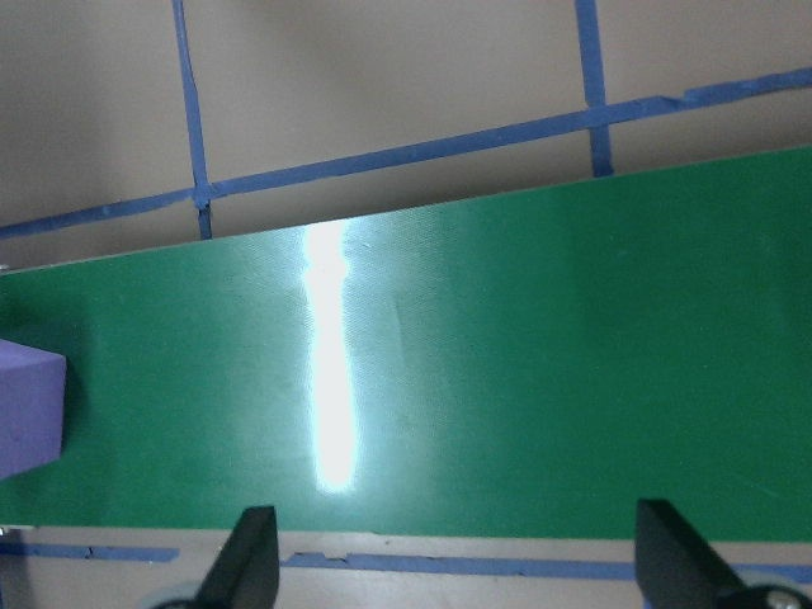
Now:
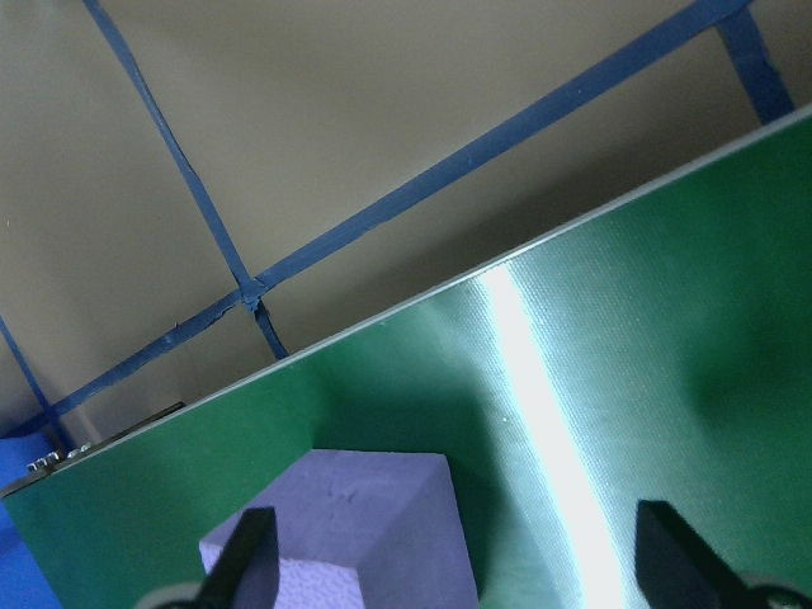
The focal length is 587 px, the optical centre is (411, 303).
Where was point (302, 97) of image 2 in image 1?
[309, 64]
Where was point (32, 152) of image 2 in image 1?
[42, 11]
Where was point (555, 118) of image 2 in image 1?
[479, 148]
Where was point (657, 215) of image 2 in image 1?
[522, 206]
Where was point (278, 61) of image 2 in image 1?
[301, 32]
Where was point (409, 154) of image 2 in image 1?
[373, 135]
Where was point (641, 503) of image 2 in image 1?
on the gripper
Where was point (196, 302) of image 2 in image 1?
[147, 187]
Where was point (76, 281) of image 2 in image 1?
[33, 132]
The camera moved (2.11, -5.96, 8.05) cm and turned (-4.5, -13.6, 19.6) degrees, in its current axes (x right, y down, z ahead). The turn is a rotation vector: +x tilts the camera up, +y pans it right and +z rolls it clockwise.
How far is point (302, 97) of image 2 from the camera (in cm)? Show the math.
Same point in image 1: (309, 64)
Lens distortion: small
With the camera's turn undone = (309, 64) rotated by (4.5, 13.6, -19.6) degrees = (363, 42)
Parallax in x = 363 - 302 = 61 px
Pixels from centre = 363 - 411 = -48 px
Depth = (focal length * move right - pixels from centre * move ahead) / parallax = (587 * 2.11 - (-48) * 8.05) / 61 = (1238.57 - (-386.4)) / 61 = 1624.97 / 61 = 26.6 cm
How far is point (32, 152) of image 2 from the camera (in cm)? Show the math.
Same point in image 1: (42, 11)
Lens distortion: small
With the camera's turn undone = (42, 11) rotated by (4.5, 13.6, -19.6) degrees = (131, 101)
Parallax in x = 131 - 32 = 99 px
Pixels from centre = 131 - 411 = -280 px
Depth = (focal length * move right - pixels from centre * move ahead) / parallax = (587 * 2.11 - (-280) * 8.05) / 99 = (1238.57 - (-2254)) / 99 = 3492.57 / 99 = 35.3 cm
